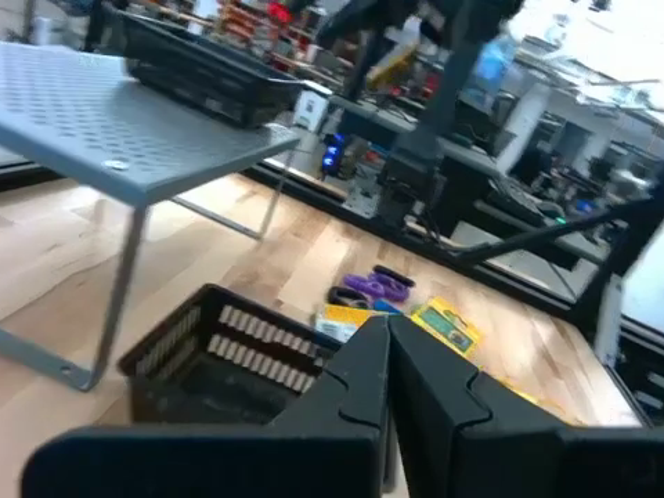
nearer the camera, the spot at pixel 364,136 or the spot at pixel 123,163:
the spot at pixel 123,163
the spot at pixel 43,403 camera depth:
25.9 centimeters
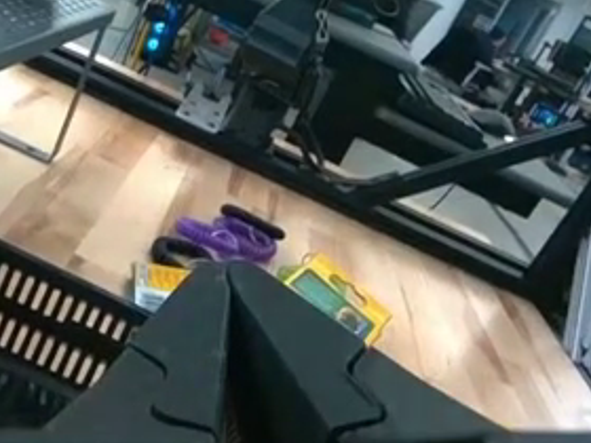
nearer the camera, the spot at pixel 581,372 or the spot at pixel 575,422:
the spot at pixel 575,422
the spot at pixel 201,290 camera depth:
9.3 centimeters
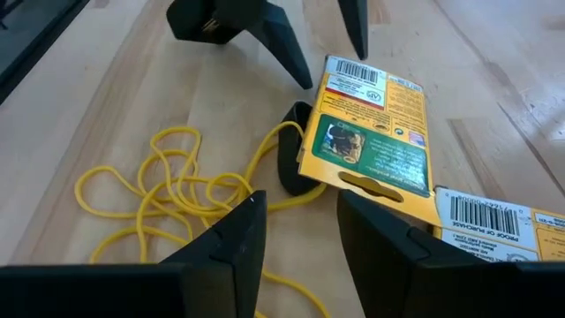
nearer the camera, the spot at pixel 287,218 or the spot at pixel 375,233:
the spot at pixel 375,233
the spot at pixel 126,155 camera depth:
18.0 centimeters
